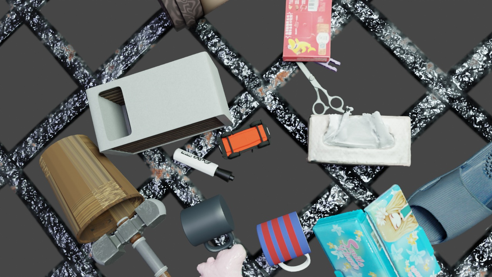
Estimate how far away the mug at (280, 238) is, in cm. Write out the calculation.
Edge pixels: (274, 218), (294, 271)
Physical size ~ 10.2 cm
Size in the image = sqrt((294 - 274)**2 + (271 - 218)**2) = 57 px
Focal length ~ 350 px
Distance from the camera = focal length * physical size / size in the image = 350 * 10.2 / 57 = 62.6 cm
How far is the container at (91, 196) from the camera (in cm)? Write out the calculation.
Edge pixels: (66, 136), (115, 230)
Physical size ~ 19.7 cm
Size in the image = sqrt((115 - 66)**2 + (230 - 136)**2) = 106 px
Distance from the camera = focal length * physical size / size in the image = 350 * 19.7 / 106 = 65.0 cm
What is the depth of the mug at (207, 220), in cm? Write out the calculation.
Edge pixels: (200, 201), (221, 250)
Physical size ~ 9.8 cm
Size in the image = sqrt((221 - 200)**2 + (250 - 201)**2) = 53 px
Distance from the camera = focal length * physical size / size in the image = 350 * 9.8 / 53 = 64.7 cm
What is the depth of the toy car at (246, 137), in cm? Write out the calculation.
Edge pixels: (219, 149), (268, 130)
Physical size ~ 9.9 cm
Size in the image = sqrt((268 - 219)**2 + (149 - 130)**2) = 53 px
Distance from the camera = focal length * physical size / size in the image = 350 * 9.9 / 53 = 65.4 cm
